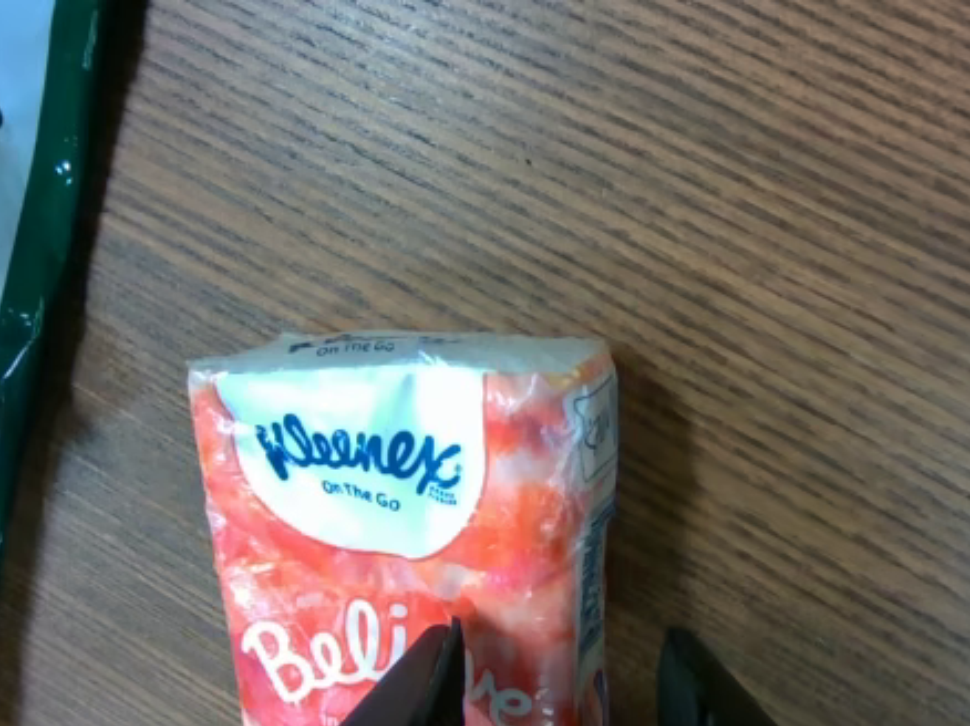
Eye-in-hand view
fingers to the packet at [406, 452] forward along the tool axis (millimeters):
6
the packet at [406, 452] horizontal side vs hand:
left
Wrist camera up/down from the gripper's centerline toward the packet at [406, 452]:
up
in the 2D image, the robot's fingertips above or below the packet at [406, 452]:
below
